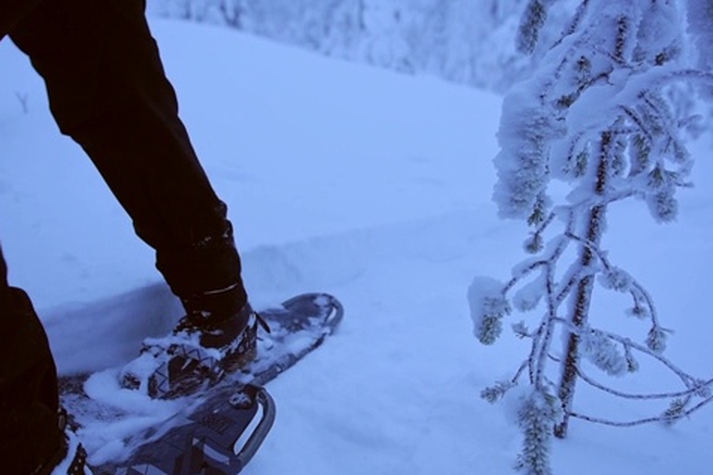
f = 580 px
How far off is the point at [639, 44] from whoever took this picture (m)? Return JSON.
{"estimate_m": 0.711}

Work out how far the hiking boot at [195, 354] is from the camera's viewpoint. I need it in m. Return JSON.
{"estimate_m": 1.035}

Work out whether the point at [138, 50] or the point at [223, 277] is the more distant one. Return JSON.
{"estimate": "point at [223, 277]"}

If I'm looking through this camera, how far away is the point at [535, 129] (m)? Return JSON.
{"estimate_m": 0.665}

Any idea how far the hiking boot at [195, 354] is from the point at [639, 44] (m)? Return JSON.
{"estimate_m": 0.831}

